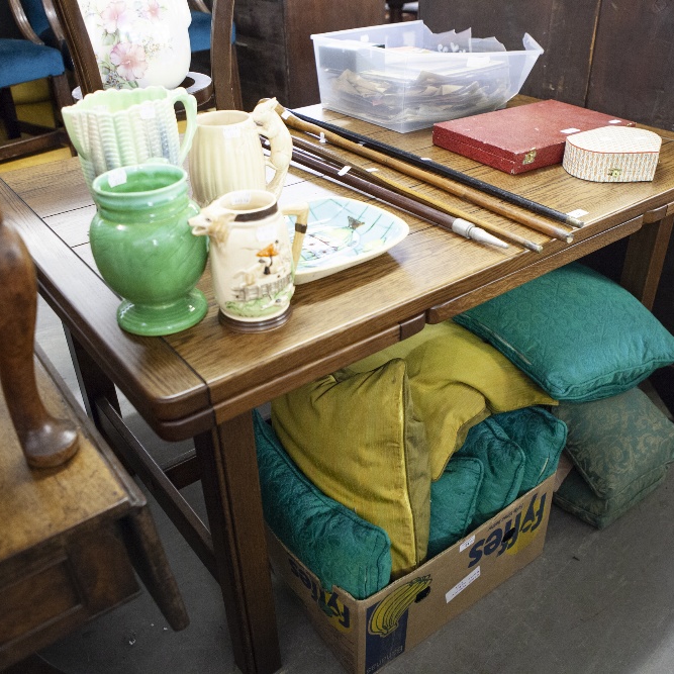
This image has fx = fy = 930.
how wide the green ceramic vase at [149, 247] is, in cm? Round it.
15 cm
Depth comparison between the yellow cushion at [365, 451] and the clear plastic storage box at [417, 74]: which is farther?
the clear plastic storage box
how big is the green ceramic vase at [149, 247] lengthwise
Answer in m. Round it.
0.23 m
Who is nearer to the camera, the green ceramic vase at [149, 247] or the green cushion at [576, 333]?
the green ceramic vase
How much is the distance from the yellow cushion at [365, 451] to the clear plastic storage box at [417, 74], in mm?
817 mm
